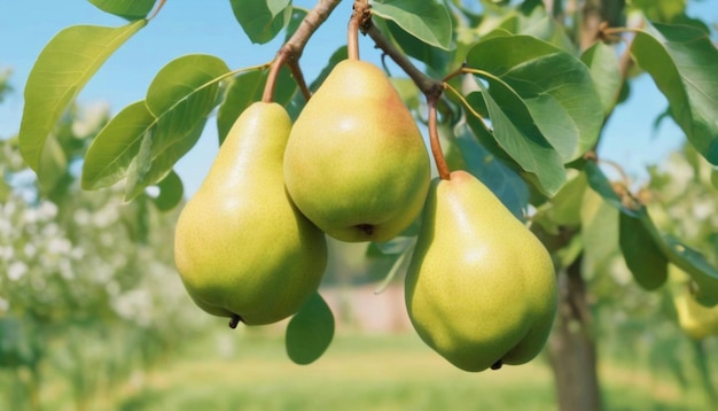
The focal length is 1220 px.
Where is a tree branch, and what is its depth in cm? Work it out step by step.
Pixel: (404, 62)
Opposite edges: (363, 23), (439, 95)
Apparent span = sqrt((439 - 363)^2 + (95 - 23)^2) = 105 px
Actual span ≈ 4.9 cm
Depth = focal length * actual span / apparent span = 1220 * 4.9 / 105 = 56.9 cm
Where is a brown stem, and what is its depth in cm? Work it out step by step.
Pixel: (436, 140)
Opposite edges: (429, 97), (443, 179)
Apparent span = sqrt((443 - 429)^2 + (179 - 97)^2) = 83 px
Actual span ≈ 3.8 cm
Depth = focal length * actual span / apparent span = 1220 * 3.8 / 83 = 55.9 cm
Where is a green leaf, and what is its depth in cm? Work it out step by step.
Pixel: (64, 79)
Opposite edges: (20, 147), (139, 20)
Apparent span = sqrt((139 - 20)^2 + (147 - 20)^2) = 174 px
Actual span ≈ 8.3 cm
Depth = focal length * actual span / apparent span = 1220 * 8.3 / 174 = 58.2 cm
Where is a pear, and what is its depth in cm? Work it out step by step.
Pixel: (250, 229)
Opposite edges: (248, 323), (255, 102)
Apparent span = sqrt((255 - 248)^2 + (323 - 102)^2) = 221 px
Actual span ≈ 9.5 cm
Depth = focal length * actual span / apparent span = 1220 * 9.5 / 221 = 52.4 cm
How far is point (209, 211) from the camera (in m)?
0.527
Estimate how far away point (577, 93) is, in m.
0.566
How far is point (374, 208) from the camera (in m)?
0.511
